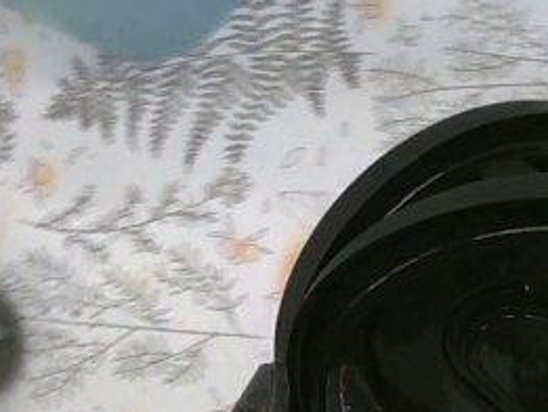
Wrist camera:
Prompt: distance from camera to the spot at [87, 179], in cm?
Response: The spot at [87, 179] sits about 40 cm away.

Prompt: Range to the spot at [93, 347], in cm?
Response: The depth is 39 cm.

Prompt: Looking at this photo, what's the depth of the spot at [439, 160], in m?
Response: Close to 0.14 m.

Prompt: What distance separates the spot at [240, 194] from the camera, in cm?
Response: It's roughly 37 cm from the lens.

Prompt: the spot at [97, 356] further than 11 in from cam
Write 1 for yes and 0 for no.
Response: 1

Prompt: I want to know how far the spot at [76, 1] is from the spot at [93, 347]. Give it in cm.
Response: Straight line: 16 cm.

